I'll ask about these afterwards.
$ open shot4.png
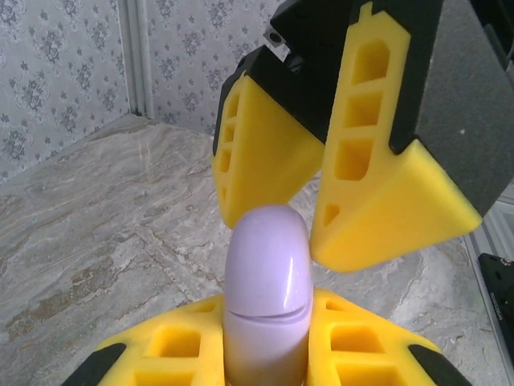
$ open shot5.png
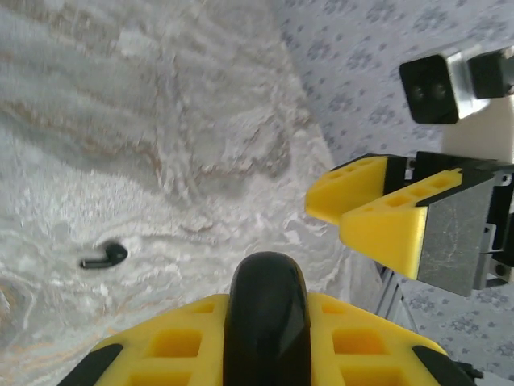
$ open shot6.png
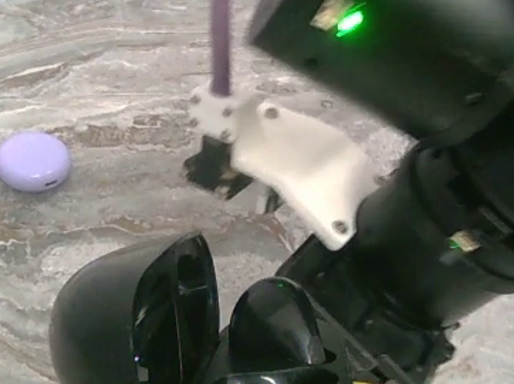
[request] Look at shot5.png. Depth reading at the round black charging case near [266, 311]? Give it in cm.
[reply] roughly 7.0 centimeters
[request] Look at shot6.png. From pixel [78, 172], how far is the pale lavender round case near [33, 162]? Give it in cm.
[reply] roughly 3.5 centimeters
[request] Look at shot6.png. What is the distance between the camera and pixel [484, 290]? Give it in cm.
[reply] roughly 17.7 centimeters
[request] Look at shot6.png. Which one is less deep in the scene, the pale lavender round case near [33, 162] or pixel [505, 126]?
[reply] pixel [505, 126]
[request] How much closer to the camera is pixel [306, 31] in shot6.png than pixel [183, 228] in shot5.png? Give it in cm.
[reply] 17.0 centimeters
